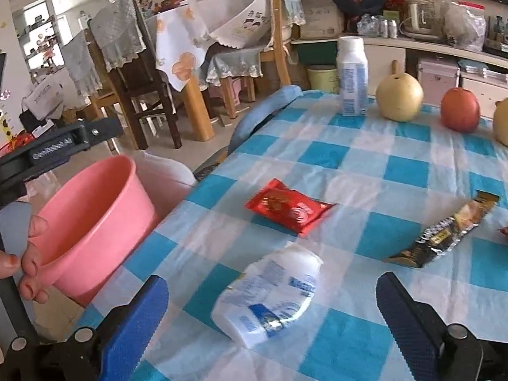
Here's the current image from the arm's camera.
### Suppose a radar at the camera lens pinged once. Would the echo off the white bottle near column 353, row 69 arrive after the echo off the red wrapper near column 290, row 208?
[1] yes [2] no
[1] yes

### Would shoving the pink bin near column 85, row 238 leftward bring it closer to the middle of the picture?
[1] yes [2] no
[2] no

